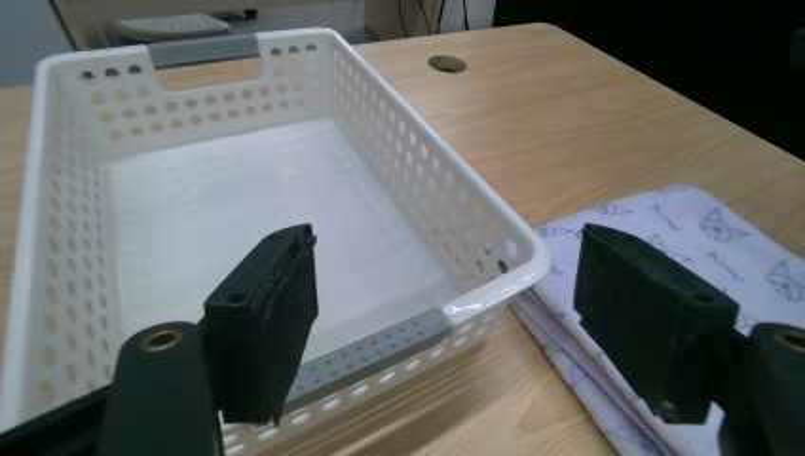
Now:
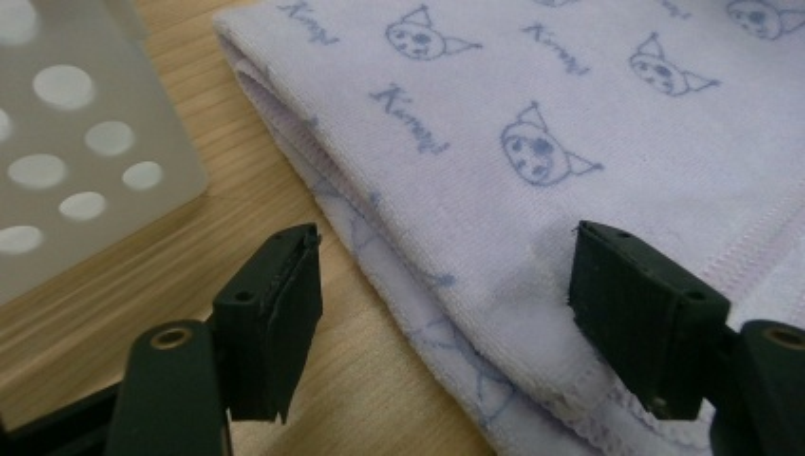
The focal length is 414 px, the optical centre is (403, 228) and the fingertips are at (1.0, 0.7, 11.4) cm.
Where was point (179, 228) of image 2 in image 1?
[462, 362]
